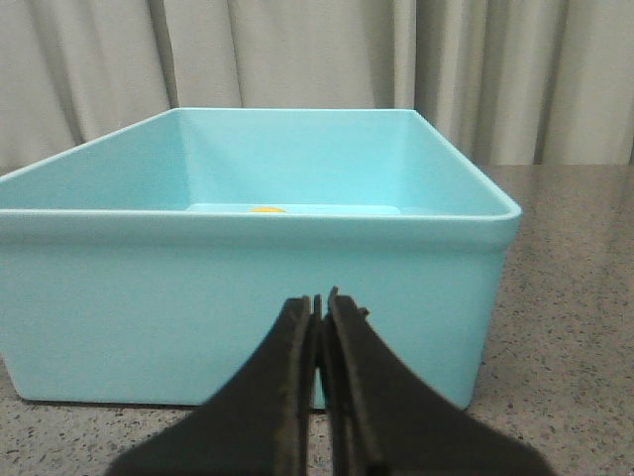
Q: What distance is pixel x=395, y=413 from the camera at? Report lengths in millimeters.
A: Approx. 68 mm
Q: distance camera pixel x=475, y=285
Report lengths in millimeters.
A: Approx. 196 mm
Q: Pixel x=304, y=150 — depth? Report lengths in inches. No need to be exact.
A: Approx. 19 in
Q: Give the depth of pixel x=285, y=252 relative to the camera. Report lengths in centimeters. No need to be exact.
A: Approx. 19 cm
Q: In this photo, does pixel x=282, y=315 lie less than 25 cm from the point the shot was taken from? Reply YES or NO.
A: YES
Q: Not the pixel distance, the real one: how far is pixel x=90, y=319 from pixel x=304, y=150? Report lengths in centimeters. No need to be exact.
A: Approx. 32 cm
